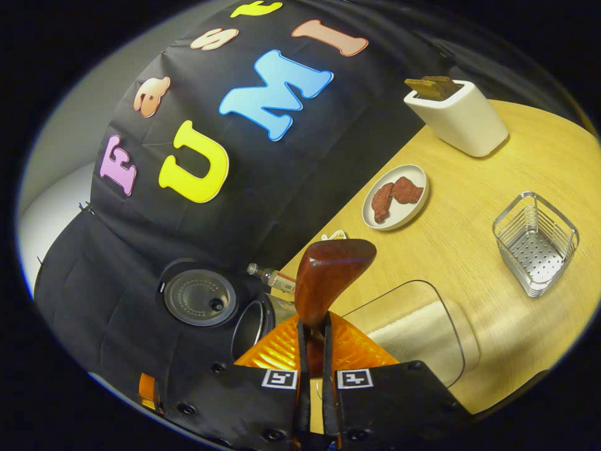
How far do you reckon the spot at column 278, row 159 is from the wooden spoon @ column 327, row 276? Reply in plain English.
The spot at column 278, row 159 and the wooden spoon @ column 327, row 276 sit about 67.1cm from each other.

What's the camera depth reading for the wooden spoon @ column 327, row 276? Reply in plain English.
The camera is separated from the wooden spoon @ column 327, row 276 by 9.2cm.

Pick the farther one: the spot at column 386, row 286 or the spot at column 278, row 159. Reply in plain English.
For the spot at column 386, row 286 versus the spot at column 278, row 159, the deeper object is the spot at column 278, row 159.

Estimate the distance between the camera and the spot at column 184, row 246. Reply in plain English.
The spot at column 184, row 246 is at a depth of 85.6cm.

